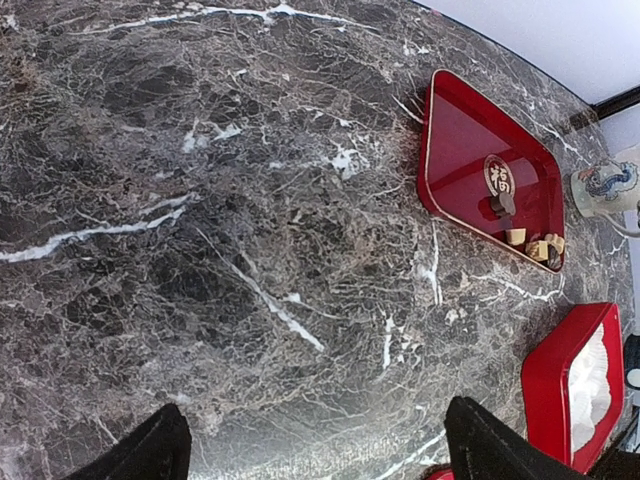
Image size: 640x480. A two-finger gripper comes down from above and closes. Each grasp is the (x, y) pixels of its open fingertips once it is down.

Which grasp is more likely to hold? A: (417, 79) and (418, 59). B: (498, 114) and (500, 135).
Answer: B

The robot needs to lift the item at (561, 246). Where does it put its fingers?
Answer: [[536, 225], [552, 288]]

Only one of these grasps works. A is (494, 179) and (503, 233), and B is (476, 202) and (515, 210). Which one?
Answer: B

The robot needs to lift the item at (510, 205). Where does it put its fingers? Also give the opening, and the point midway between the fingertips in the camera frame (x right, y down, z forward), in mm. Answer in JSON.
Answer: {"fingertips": [[494, 187], [500, 224]], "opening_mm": 39, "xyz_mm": [193, -36, 319]}

